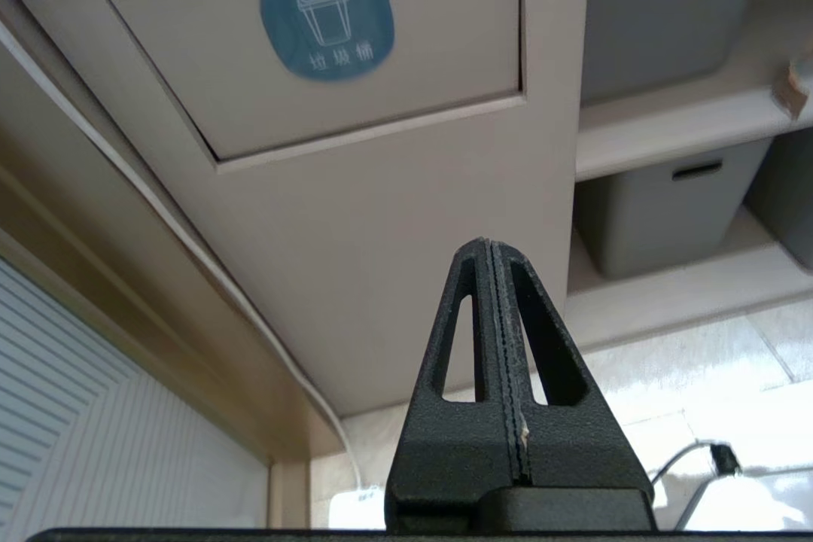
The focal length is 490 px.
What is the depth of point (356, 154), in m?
0.471
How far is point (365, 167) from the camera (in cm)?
48.4
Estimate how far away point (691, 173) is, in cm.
74.5
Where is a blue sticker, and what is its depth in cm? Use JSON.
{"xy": [330, 35], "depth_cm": 38.6}
